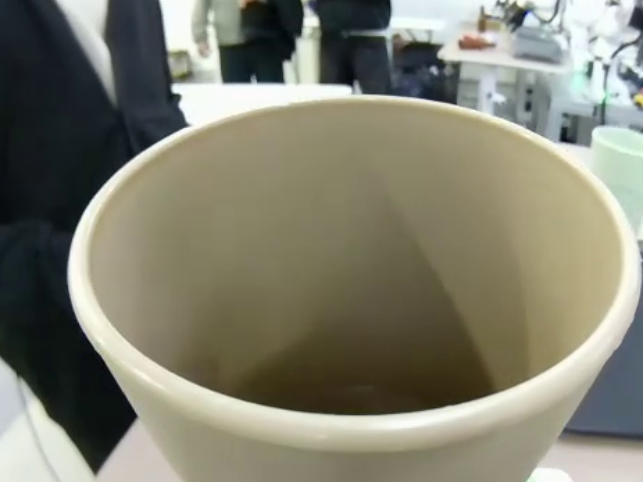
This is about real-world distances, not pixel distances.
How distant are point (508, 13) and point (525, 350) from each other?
242.5 cm

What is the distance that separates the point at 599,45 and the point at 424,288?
230.1 cm

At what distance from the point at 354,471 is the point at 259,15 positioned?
2.647 meters

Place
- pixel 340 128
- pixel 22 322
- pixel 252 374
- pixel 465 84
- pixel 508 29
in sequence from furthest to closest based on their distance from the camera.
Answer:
pixel 465 84 > pixel 508 29 > pixel 22 322 > pixel 252 374 > pixel 340 128

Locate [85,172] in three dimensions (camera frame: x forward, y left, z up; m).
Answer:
(0.491, 0.248, 0.074)

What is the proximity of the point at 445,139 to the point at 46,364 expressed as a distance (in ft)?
1.851

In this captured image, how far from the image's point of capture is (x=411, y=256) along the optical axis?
0.399 ft

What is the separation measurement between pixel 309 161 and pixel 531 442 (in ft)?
0.250

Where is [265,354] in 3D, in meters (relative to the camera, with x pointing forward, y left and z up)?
(0.133, 0.015, -0.031)

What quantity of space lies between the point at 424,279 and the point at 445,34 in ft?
10.994

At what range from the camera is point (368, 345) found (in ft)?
0.460

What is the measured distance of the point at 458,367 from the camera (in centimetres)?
13.0

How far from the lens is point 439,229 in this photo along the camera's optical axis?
115mm

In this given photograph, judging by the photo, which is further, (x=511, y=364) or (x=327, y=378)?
(x=327, y=378)

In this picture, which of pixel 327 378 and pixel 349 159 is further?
pixel 327 378

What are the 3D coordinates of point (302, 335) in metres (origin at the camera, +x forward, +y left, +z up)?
(0.135, 0.005, -0.025)

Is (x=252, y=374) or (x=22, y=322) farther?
(x=22, y=322)

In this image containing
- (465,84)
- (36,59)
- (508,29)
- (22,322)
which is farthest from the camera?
(465,84)

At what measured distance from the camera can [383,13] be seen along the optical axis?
7.984 ft

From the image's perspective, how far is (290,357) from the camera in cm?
13.8

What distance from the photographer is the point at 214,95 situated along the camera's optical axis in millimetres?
1356

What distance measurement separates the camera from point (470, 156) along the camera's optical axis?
10.3 centimetres

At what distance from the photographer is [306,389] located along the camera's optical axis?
0.147 m
